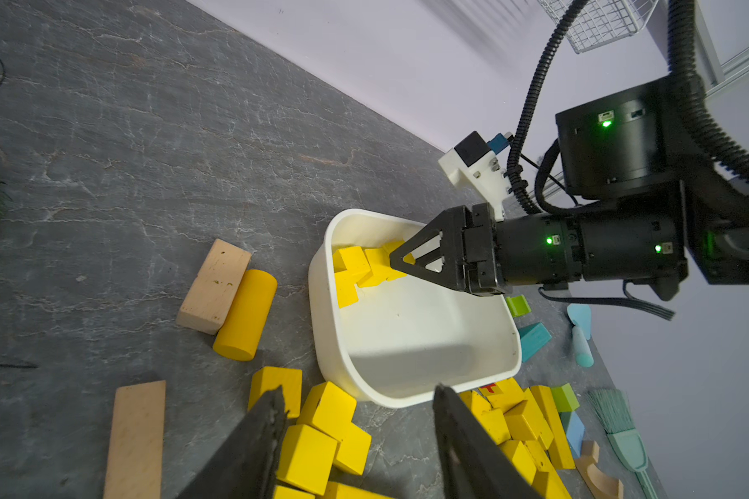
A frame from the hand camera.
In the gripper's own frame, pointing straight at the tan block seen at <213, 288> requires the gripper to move down.
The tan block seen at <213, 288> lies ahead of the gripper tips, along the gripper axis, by 10.6 cm.
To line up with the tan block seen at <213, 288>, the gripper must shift left.
